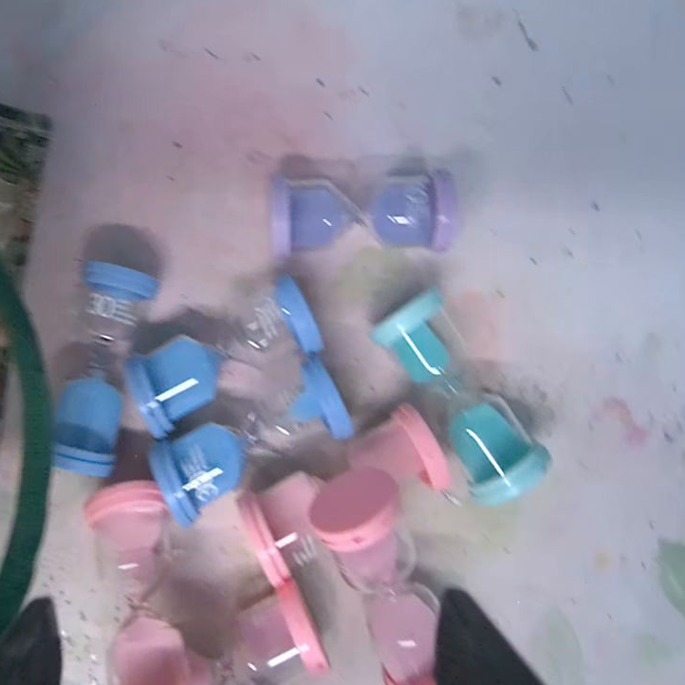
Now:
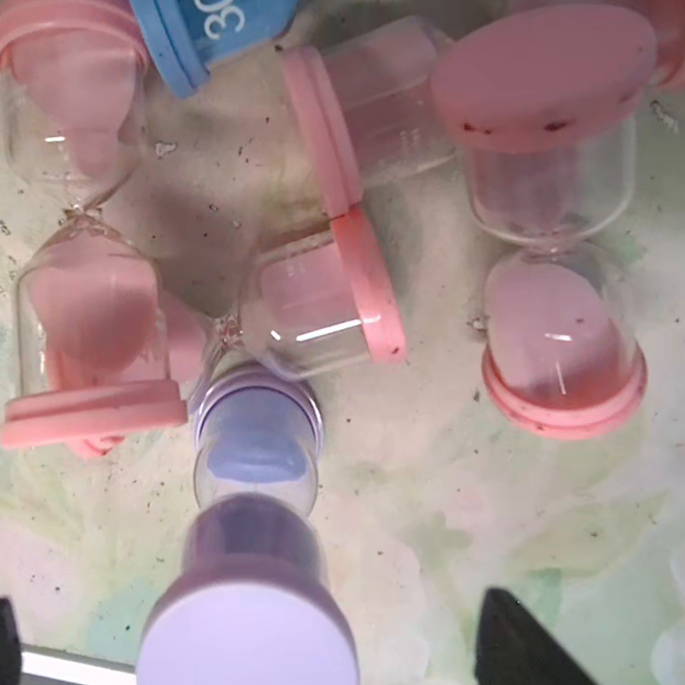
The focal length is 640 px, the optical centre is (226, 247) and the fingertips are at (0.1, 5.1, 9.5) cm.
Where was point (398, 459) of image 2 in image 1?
out of view
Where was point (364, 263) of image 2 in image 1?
[295, 613]
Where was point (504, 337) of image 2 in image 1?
[383, 649]
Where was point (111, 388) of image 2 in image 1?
out of view
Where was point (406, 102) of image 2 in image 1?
[301, 520]
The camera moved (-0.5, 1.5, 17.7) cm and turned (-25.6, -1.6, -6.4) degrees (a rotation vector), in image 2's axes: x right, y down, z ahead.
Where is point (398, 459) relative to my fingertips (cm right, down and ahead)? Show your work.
Same point in image 1: out of view, so can't triangulate
Estimated depth: about 22.0 cm
Right of the camera: about 5.9 cm
Down from the camera: about 6.8 cm
From the fingertips = (right, down, depth) - fingertips = (5.9, 6.8, 22.0) - (0.1, 5.1, 9.5) = (5.8, 1.7, 12.5) cm
Between the fingers? no
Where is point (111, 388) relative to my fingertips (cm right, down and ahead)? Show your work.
Same point in image 1: out of view, so can't triangulate
Estimated depth: about 14.7 cm
Right of the camera: about -2.7 cm
Down from the camera: about 3.0 cm
From the fingertips = (right, down, depth) - fingertips = (-2.7, 3.0, 14.7) - (0.1, 5.1, 9.5) = (-2.8, -2.1, 5.2) cm
Between the fingers? no
